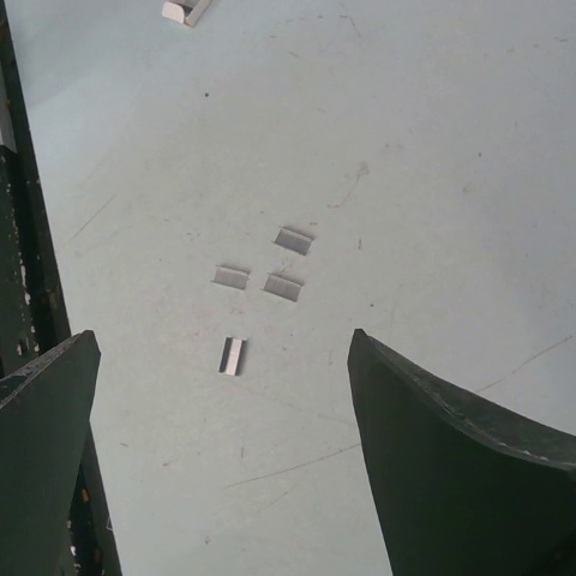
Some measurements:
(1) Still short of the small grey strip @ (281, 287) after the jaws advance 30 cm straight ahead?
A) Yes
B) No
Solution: B)
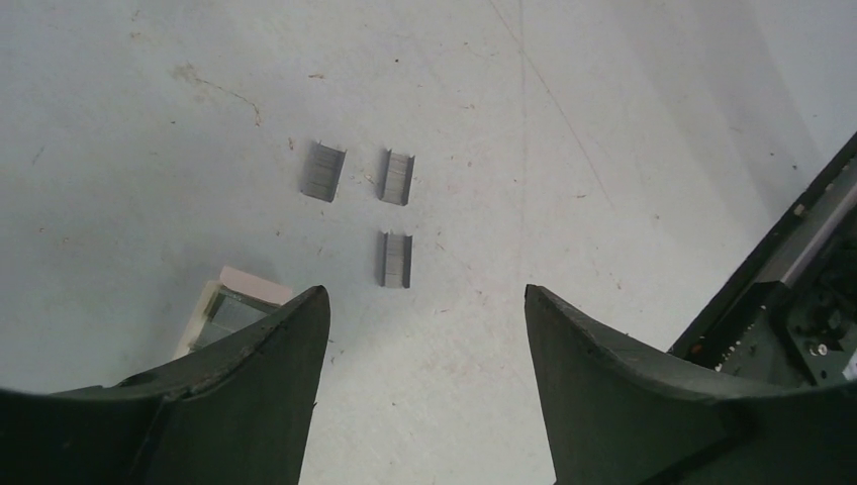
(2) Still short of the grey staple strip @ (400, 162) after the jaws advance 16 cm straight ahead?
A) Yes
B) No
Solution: B)
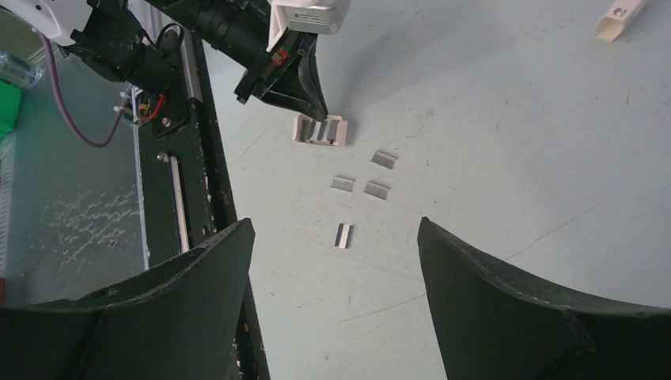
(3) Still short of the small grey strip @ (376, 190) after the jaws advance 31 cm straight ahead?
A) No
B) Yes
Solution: A)
